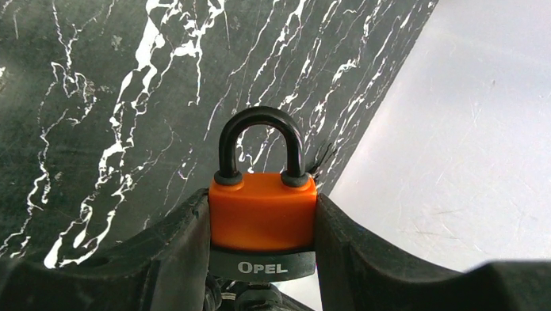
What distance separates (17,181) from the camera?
18.5 centimetres

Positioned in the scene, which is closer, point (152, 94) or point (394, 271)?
point (394, 271)

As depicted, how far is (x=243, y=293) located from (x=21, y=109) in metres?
0.14

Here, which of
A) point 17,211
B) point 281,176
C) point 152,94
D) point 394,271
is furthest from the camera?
point 152,94

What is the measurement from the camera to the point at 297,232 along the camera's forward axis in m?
0.13

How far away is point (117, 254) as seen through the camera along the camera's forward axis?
0.08m

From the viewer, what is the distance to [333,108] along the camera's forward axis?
1.610 ft

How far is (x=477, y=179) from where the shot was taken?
0.60m

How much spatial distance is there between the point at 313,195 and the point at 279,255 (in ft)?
0.09

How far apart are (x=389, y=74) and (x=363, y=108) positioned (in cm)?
8.9

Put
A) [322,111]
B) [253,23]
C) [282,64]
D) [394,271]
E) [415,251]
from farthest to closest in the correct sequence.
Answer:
[415,251] → [322,111] → [282,64] → [253,23] → [394,271]

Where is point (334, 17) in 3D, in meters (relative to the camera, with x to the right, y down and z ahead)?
(0.063, -0.148, 0.371)

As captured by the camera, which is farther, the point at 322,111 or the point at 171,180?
the point at 322,111

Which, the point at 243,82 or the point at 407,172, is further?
the point at 407,172

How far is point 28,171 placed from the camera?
0.19m

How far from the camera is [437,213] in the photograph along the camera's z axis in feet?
2.04

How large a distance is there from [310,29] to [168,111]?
0.575 feet

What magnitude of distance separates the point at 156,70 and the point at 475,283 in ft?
0.73

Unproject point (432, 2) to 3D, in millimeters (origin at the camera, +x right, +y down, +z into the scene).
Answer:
(278, -271, 612)

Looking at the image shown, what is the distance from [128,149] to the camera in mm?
236

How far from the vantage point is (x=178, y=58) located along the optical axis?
23.4cm

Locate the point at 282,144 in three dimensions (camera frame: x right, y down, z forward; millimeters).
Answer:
(8, -14, 420)

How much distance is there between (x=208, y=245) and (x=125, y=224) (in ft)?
0.56
